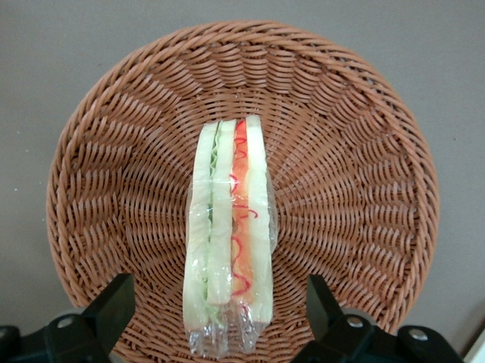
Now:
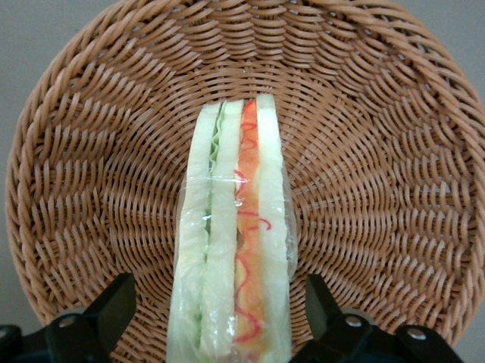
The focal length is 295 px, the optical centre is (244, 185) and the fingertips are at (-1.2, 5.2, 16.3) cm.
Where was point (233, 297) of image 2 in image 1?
[230, 264]
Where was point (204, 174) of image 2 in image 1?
[207, 178]
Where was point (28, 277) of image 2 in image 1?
[63, 264]
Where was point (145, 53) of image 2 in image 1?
[158, 84]
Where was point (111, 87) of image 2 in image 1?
[131, 111]
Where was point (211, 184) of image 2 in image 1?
[212, 185]
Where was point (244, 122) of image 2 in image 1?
[236, 137]
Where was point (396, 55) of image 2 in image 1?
[352, 85]
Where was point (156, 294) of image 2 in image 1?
[165, 282]
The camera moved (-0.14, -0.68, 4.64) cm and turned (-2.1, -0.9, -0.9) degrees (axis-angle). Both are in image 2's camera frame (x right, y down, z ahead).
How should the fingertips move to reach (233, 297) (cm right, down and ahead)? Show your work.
Same point in image 1: (230, 264)
Lens distortion: small
Without the rotation = (230, 264) rotated by (2.1, 0.9, 0.9) degrees = (234, 252)
Shift in y = 252 − 297 = -45 px
Pixels from centre = 252 − 185 = 67 px
Depth = (focal length × move down − pixels from centre × move ahead) ÷ shift = (295 × (-0.68) − 67 × 4.64) ÷ (-45) = (-200.6 − 310.88) ÷ (-45) = -511.48 ÷ (-45) = 11.4 cm
Right of the camera = (x − centre x) × depth ÷ focal length = (233 − 244) × 11.4 ÷ 295 = -0.4 cm
Down from the camera = (y − centre y) × depth ÷ focal length = (297 − 185) × 11.4 ÷ 295 = 4.3 cm
Offset = (right, down, depth) − fingertips = (-0.4, 4.3, 11.4) − (-1.2, 5.2, 16.3) = (0.8, -0.9, -4.9) cm
Between the fingers? maybe
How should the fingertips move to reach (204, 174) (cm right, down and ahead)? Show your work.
Same point in image 1: (207, 178)
Lens distortion: small
Without the rotation = (207, 178) rotated by (2.1, 0.9, 0.9) degrees = (212, 167)
Shift in x = 212 − 204 = 8 px, too small to triangulate
Depth by eye ≈ 15.0 cm
Right of the camera = (x − centre x) × depth ÷ focal length = (204 − 244) × 15.0 ÷ 295 = -2.0 cm
Down from the camera = (y − centre y) × depth ÷ focal length = (174 − 185) × 15.0 ÷ 295 = -0.6 cm
Offset = (right, down, depth) − fingertips = (-2.0, -0.6, 15.0) − (-1.2, 5.2, 16.3) = (-0.8, -5.8, -1.3) cm
Between the fingers? no
